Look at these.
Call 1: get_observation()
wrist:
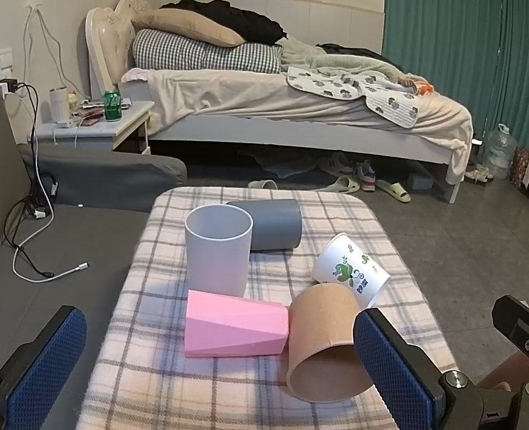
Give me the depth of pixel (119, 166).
847 mm
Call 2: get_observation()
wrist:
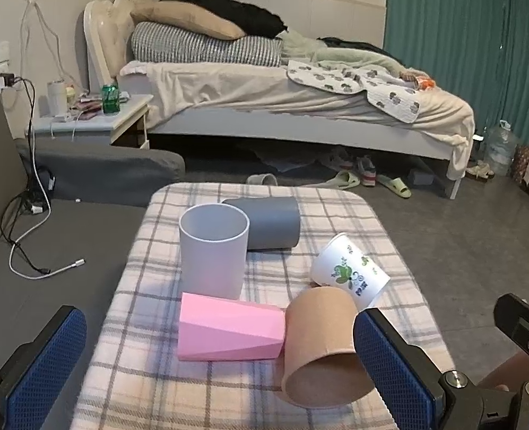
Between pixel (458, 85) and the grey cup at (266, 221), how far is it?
3541 mm
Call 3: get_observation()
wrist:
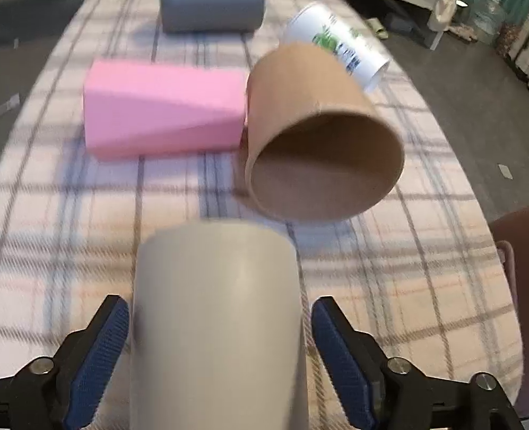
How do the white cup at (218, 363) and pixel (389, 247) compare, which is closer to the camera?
the white cup at (218, 363)
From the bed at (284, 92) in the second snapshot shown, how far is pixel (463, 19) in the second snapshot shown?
2700 mm
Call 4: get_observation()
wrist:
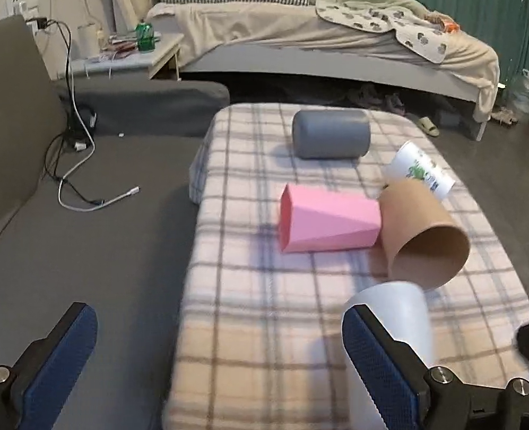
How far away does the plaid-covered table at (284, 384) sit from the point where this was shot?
230 mm
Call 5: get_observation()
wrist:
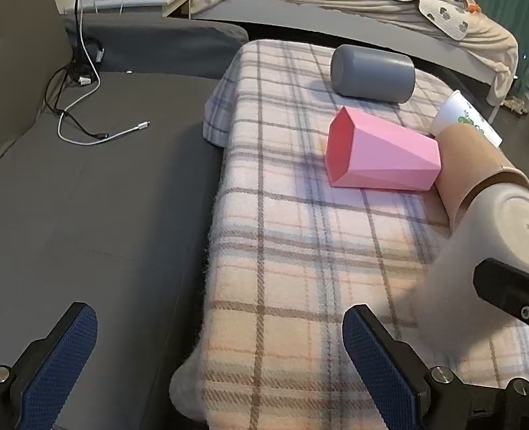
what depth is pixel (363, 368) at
98 mm
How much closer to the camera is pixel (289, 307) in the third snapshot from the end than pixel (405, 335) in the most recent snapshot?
84 mm
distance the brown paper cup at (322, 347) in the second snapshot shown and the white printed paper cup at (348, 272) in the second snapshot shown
136 mm
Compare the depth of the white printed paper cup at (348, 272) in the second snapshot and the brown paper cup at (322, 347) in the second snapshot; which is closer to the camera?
the brown paper cup
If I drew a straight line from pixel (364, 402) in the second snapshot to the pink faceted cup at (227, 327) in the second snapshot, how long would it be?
155 mm
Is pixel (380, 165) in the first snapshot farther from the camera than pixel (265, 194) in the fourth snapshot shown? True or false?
true
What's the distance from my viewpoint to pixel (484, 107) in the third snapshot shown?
1369 mm
